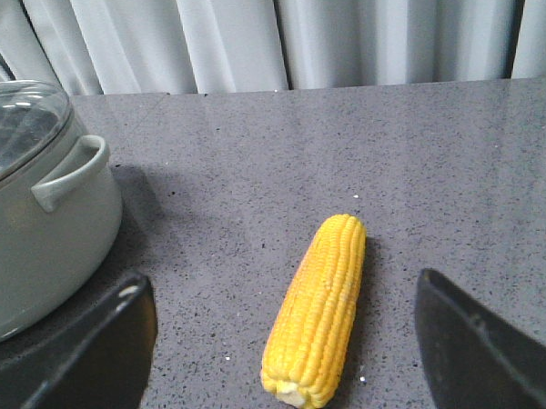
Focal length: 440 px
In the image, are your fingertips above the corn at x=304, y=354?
Yes.

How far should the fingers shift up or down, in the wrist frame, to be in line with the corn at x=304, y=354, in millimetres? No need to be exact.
That's 119 millimetres down, gripper frame.

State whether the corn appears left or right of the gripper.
The corn? right.

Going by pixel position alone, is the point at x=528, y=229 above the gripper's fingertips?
Yes.

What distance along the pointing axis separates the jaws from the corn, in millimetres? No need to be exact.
The corn: 115 millimetres.

